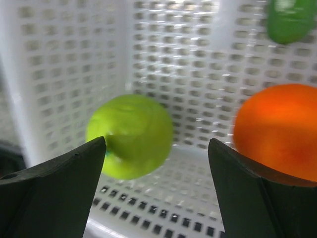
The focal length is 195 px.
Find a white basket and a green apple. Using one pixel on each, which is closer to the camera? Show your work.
White basket: at (198, 59), depth: about 18.0 cm
Green apple: at (129, 135), depth: about 15.0 cm
Depths: 15.0 < 18.0
Closer to the camera: green apple
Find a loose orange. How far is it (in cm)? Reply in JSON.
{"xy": [277, 129], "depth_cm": 12.1}
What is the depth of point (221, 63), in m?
0.174
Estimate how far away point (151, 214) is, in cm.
17.1
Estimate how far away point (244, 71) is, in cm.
16.8
